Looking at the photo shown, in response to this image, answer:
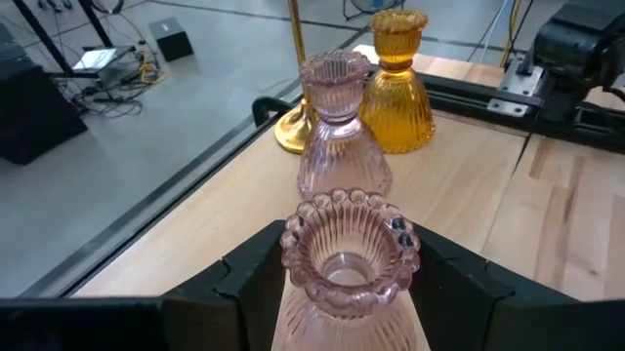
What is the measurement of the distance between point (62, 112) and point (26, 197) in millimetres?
651

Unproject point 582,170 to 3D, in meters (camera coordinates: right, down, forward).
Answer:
(0.344, -0.011, 0.403)

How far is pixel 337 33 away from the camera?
116.54 inches

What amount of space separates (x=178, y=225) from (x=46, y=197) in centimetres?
218.4

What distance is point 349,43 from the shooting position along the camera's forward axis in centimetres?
277.2

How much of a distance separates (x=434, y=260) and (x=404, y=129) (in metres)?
0.168

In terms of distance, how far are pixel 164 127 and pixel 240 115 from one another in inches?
21.64

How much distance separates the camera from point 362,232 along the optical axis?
0.332 ft

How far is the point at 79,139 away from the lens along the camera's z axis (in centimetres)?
223.9

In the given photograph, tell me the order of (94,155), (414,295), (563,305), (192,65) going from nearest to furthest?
(563,305), (414,295), (94,155), (192,65)

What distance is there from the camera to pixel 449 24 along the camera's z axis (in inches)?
112.40

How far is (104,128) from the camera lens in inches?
90.96

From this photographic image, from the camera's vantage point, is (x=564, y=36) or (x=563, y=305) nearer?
(x=563, y=305)

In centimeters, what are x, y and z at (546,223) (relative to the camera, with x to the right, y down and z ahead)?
(26.2, 5.1, 35.5)

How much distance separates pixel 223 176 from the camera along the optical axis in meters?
0.251

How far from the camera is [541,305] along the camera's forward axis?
48 millimetres

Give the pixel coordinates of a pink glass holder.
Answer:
(350, 255)

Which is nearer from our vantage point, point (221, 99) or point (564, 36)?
point (564, 36)
